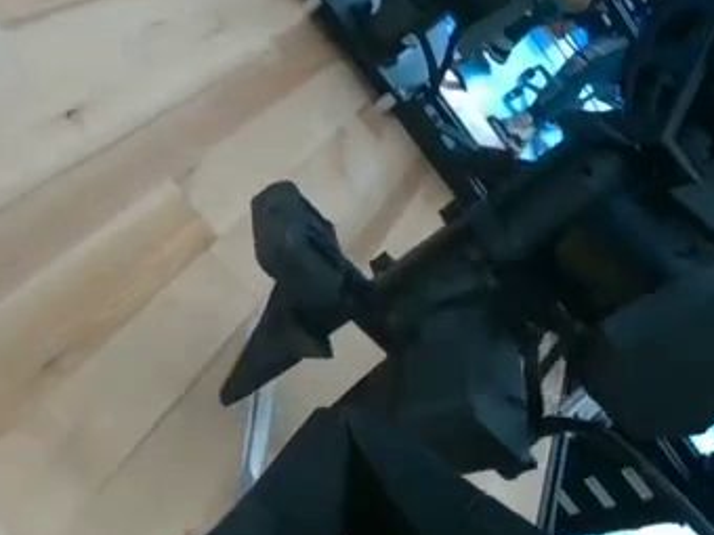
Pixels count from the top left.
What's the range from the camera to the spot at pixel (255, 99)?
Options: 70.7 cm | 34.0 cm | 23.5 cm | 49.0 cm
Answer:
49.0 cm
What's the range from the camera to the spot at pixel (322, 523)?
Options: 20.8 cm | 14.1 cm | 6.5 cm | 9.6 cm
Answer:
6.5 cm
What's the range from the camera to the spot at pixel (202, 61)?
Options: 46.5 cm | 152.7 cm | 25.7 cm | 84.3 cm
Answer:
46.5 cm
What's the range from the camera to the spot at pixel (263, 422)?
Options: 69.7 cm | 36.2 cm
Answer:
36.2 cm
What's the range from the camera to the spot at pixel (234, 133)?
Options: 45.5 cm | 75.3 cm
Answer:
45.5 cm
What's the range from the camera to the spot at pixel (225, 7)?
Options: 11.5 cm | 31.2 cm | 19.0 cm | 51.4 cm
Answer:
51.4 cm
